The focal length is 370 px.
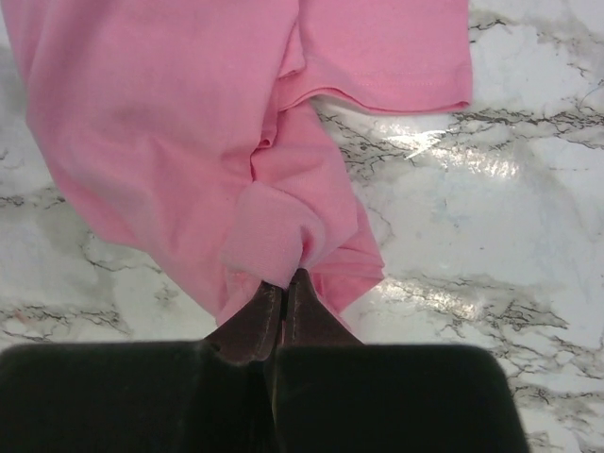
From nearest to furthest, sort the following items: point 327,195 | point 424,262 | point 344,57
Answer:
point 327,195 → point 344,57 → point 424,262

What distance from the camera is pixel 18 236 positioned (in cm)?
23.7

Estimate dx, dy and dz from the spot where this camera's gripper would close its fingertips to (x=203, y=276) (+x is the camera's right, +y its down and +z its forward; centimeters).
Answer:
(-4.3, 0.4, 3.2)

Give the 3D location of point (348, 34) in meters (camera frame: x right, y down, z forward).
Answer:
(0.024, -0.105, 0.199)

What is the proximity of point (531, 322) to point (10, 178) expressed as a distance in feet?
1.104

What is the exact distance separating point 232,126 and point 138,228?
71 mm

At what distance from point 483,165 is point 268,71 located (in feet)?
0.425

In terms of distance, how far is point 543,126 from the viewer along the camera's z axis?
0.665 feet

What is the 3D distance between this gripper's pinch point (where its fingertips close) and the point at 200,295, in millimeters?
61

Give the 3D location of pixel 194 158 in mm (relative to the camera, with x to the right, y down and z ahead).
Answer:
(-54, -35, 182)

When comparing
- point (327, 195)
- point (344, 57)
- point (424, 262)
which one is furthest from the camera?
point (424, 262)

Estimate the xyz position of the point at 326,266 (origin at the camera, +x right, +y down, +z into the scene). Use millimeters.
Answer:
(12, 21, 206)

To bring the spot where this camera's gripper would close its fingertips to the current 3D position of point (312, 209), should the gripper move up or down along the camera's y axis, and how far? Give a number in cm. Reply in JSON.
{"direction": "up", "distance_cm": 2.8}

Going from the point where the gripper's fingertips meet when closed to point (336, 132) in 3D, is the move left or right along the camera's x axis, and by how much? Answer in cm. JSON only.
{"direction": "right", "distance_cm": 2.4}

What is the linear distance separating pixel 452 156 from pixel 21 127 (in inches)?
10.08

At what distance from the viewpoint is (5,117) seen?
0.220m

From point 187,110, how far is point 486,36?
0.161 metres

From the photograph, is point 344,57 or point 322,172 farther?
point 344,57

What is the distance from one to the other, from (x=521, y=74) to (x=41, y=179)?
0.287 m

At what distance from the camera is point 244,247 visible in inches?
5.16

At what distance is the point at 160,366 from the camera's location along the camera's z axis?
3.2 cm

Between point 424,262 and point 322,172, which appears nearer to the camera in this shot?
point 322,172

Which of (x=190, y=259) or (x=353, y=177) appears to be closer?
(x=190, y=259)

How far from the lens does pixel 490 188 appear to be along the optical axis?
21.2 centimetres

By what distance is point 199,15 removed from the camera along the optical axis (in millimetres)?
175

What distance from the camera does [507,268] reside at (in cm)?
22.1

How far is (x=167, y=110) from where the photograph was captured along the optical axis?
174 millimetres
